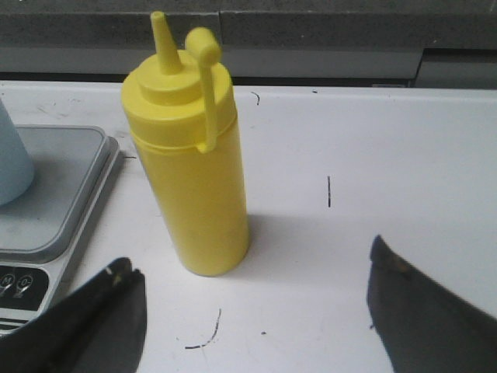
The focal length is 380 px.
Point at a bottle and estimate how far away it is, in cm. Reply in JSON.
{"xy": [178, 99], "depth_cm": 18.9}
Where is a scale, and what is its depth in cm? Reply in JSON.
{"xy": [45, 224], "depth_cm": 30.4}
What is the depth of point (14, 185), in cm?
31.1
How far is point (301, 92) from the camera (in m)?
0.46
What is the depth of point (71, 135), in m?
0.37
